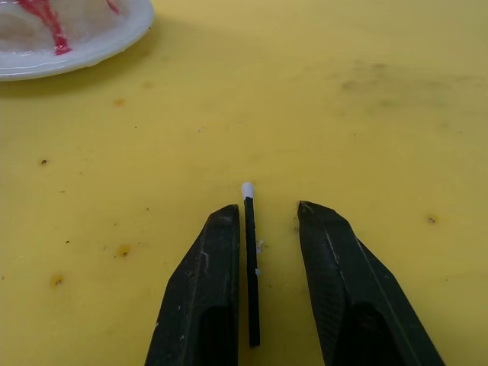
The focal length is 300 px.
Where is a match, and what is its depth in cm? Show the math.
Location: (251, 263)
Edges: (248, 181), (255, 346)
Apparent span = sqrt((255 - 248)^2 + (346 - 181)^2) = 165 px
Real span: about 5.4 cm
Depth = focal length * real span / apparent span = 300 * 5.4 / 165 = 9.8 cm
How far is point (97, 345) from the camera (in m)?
0.077
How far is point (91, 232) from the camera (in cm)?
9.8
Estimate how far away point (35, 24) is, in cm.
13.6
